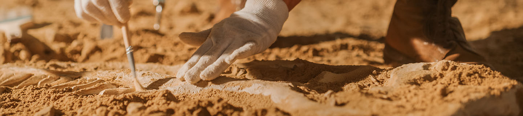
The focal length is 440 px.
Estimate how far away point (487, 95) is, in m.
0.581
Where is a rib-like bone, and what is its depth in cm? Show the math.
Position in the image: (95, 89)
Endpoints: (75, 93), (115, 86)
Span in pixels = sqrt((115 - 75)^2 + (93 - 86)^2) = 41 px
True span: about 7.0 cm
Distance from the camera = focal length * true span / span in pixels = 440 * 7.0 / 41 = 75.1 cm
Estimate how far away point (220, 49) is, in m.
0.776
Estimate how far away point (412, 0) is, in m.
0.986
